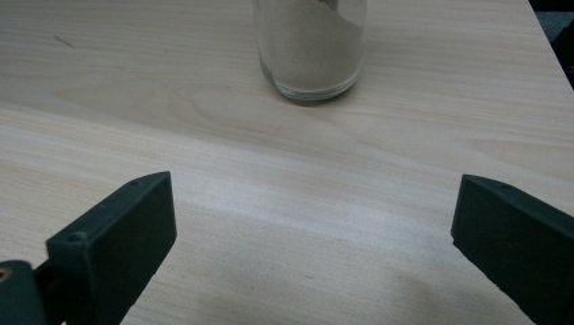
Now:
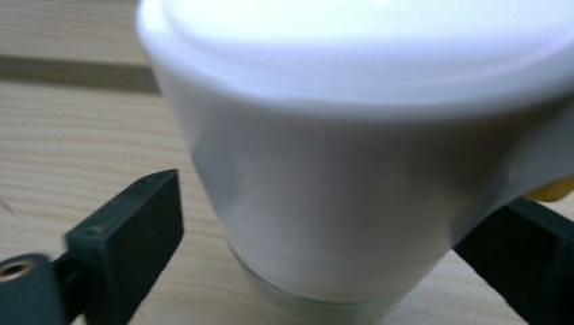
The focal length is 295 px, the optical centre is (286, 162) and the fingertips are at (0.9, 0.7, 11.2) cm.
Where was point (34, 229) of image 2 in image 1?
[92, 55]
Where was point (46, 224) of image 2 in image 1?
[100, 52]
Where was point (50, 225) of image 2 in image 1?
[104, 53]
